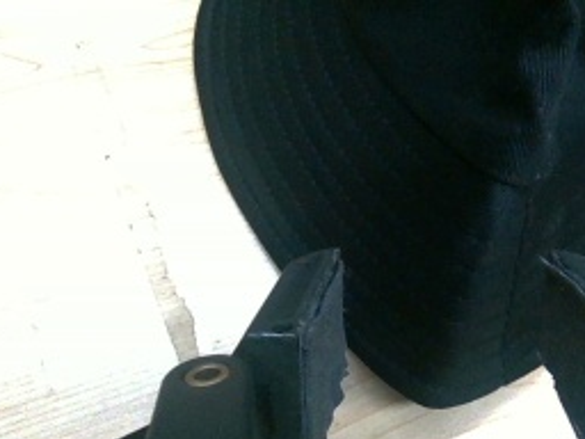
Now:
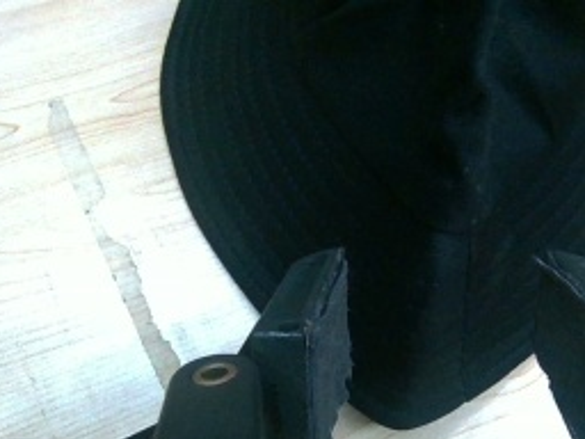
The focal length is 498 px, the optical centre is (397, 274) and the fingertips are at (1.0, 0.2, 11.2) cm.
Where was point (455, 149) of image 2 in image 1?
[531, 86]
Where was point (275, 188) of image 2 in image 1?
[311, 144]
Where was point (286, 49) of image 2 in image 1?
[333, 0]
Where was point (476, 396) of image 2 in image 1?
[514, 381]
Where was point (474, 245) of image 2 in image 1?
[531, 207]
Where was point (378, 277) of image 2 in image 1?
[421, 239]
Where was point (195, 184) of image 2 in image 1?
[224, 137]
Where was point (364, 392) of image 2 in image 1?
[398, 364]
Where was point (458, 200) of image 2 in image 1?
[525, 147]
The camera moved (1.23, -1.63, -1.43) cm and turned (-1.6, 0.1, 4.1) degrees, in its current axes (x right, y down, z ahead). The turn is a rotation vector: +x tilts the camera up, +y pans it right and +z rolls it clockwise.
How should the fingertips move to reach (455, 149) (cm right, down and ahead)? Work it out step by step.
Same point in image 1: (531, 86)
Lens distortion: small
Without the rotation = (531, 86) rotated by (1.6, -0.1, -4.1) degrees = (517, 61)
Disparity in y = 61 − 149 = -88 px
Pixels from centre = 61 − 274 = -213 px
Depth = (focal length × move down − pixels from centre × move ahead) / disparity = (498 × (-1.63) − (-213) × (-1.43)) / (-88) = (-811.74 − 304.59) / (-88) = -1116.33 / (-88) = 12.7 cm
Right of the camera = (x − centre x) × depth / focal length = (455 − 397) × 12.7 / 498 = 1.5 cm
Down from the camera = (y − centre y) × depth / focal length = (149 − 274) × 12.7 / 498 = -3.2 cm
Offset = (right, down, depth) − fingertips = (1.5, -3.2, 12.7) − (1.0, 0.2, 11.2) = (0.5, -3.4, 1.5) cm
Between the fingers? no
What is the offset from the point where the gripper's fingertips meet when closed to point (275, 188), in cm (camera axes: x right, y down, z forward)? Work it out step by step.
Same point in image 1: (311, 144)
Lens distortion: small
Without the rotation = (311, 144) rotated by (1.6, -0.1, -4.1) degrees = (300, 136)
Disparity in y = 136 − 188 = -52 px
Pixels from centre = 136 − 274 = -138 px
Depth = (focal length × move down − pixels from centre × move ahead) / disparity = (498 × (-1.63) − (-138) × (-1.43)) / (-52) = (-811.74 − 197.34) / (-52) = -1009.08 / (-52) = 19.4 cm
Right of the camera = (x − centre x) × depth / focal length = (275 − 397) × 19.4 / 498 = -4.8 cm
Down from the camera = (y − centre y) × depth / focal length = (188 − 274) × 19.4 / 498 = -3.4 cm
Offset = (right, down, depth) − fingertips = (-4.8, -3.4, 19.4) − (1.0, 0.2, 11.2) = (-5.8, -3.6, 8.2) cm
Between the fingers? no
